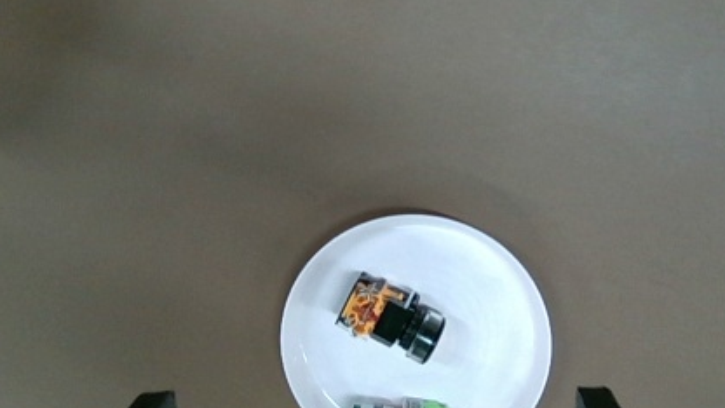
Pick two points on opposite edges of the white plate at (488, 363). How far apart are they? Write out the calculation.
Actual size: about 18.4 cm
Opposite edges: (281, 342), (549, 342)
Size in the image = 549 - 281 = 268 px
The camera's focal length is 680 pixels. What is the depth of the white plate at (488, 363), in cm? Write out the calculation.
Distance = focal length * actual size / size in the image = 680 * 18.4 / 268 = 46.7 cm
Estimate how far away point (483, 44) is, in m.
0.441
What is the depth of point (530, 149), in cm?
45.0
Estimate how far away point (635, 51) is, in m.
0.436
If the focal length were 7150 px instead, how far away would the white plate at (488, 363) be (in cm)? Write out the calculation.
Distance = focal length * actual size / size in the image = 7150 * 18.4 / 268 = 490.9 cm
